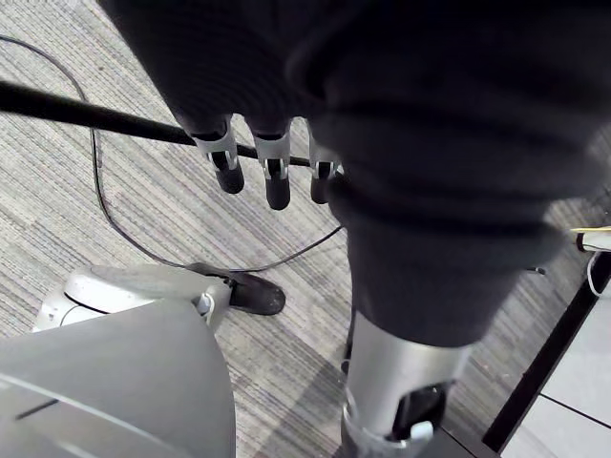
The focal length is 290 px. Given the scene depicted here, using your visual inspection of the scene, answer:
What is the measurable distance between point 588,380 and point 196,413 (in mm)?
832

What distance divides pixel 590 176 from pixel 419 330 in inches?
1.59

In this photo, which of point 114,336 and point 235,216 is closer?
point 114,336

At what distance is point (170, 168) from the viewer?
0.52m

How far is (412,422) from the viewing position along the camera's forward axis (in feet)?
0.25

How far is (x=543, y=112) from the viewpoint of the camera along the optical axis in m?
0.04

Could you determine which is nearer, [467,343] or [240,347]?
[467,343]

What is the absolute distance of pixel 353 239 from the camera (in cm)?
6.5

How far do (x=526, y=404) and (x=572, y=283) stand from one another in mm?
319

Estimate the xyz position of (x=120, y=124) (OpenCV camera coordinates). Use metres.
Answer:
(-0.048, -0.028, 0.071)

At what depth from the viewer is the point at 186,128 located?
0.12m

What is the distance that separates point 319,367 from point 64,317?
1.588 ft

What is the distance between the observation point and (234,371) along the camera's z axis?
0.55 m

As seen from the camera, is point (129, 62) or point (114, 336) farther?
point (129, 62)

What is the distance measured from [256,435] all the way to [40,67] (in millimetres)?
753

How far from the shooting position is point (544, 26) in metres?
0.03

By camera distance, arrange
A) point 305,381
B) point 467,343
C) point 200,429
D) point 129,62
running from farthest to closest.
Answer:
point 305,381 → point 129,62 → point 200,429 → point 467,343

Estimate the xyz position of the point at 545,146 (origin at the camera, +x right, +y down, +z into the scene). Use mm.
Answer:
(34, -13, 42)

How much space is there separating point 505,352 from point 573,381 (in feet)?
0.44

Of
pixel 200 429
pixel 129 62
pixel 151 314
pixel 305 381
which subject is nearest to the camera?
pixel 200 429

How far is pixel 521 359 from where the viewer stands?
689mm

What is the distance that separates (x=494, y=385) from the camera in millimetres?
669

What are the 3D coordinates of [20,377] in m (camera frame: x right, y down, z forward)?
(-0.079, 0.037, 0.076)
